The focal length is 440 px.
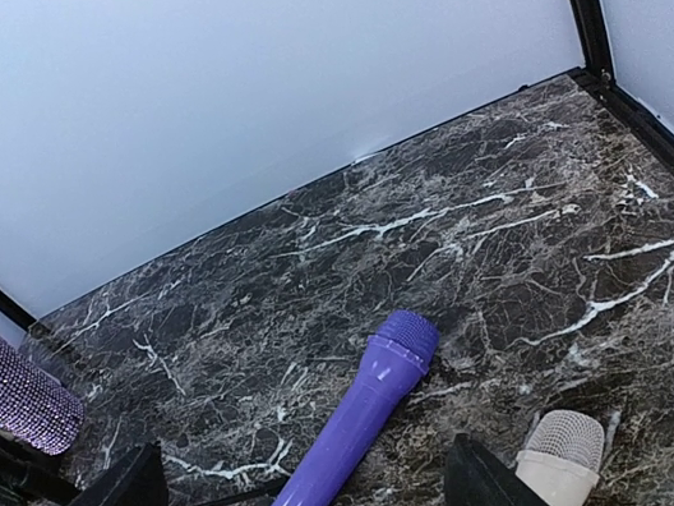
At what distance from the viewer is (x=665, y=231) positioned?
0.279 metres

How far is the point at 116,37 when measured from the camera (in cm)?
45.8

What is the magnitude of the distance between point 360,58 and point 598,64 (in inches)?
12.50

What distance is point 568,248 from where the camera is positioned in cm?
32.1

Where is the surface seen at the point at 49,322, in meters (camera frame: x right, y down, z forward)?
(-0.584, 0.146, 0.750)

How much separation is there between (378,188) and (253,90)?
0.666ft

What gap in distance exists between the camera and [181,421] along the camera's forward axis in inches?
15.68

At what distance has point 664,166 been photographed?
1.032 feet

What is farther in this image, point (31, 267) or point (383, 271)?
point (31, 267)

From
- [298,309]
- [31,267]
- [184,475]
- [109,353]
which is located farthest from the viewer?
[31,267]

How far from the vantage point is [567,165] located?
37.8cm

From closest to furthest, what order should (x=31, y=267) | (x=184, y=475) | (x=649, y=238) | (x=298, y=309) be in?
(x=649, y=238) < (x=184, y=475) < (x=298, y=309) < (x=31, y=267)

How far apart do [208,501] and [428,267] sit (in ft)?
0.917

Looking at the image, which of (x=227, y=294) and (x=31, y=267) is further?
(x=31, y=267)

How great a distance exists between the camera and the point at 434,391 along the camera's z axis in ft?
0.989

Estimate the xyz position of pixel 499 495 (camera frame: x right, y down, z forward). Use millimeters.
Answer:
(31, 45, 70)

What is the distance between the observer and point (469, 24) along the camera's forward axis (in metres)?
0.465

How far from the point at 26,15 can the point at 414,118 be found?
0.546m

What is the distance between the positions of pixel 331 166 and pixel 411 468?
428 mm

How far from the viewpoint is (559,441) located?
19.4cm

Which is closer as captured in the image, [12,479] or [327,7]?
[12,479]

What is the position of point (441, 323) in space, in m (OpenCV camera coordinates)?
(0.083, 0.056, 0.338)

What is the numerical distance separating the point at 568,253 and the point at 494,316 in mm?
80
